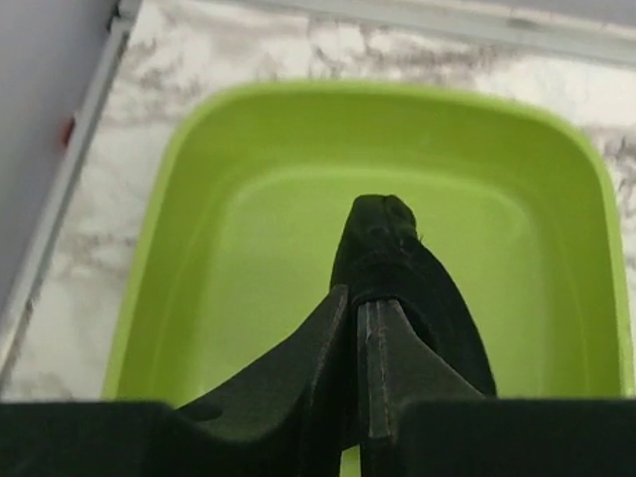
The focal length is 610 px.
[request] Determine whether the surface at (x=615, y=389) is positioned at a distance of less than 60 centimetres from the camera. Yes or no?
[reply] yes
